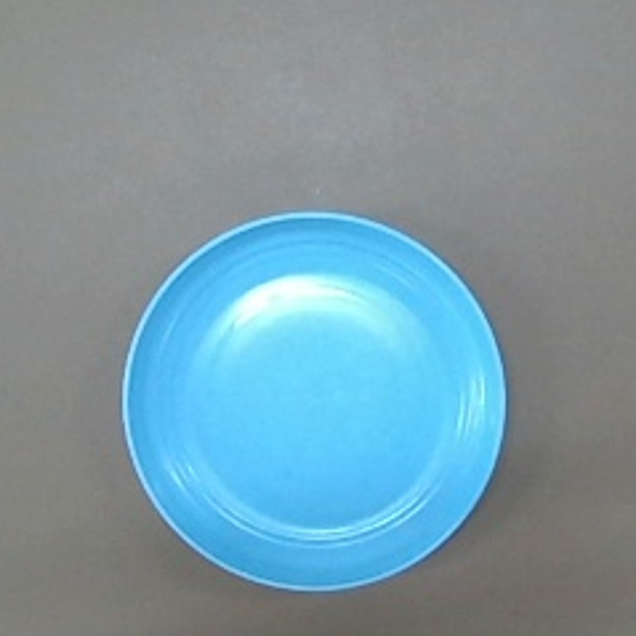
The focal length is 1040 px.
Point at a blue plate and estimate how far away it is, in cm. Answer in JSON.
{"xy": [312, 392], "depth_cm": 55.0}
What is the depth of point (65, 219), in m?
0.550
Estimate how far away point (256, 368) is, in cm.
54.9
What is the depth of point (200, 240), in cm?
55.1
